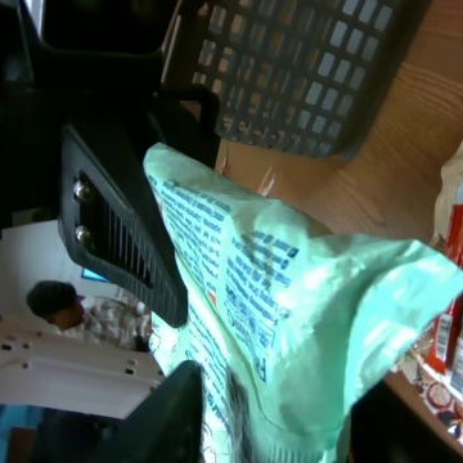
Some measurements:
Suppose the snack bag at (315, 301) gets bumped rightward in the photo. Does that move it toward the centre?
No.
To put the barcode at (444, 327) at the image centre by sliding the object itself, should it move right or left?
Left.
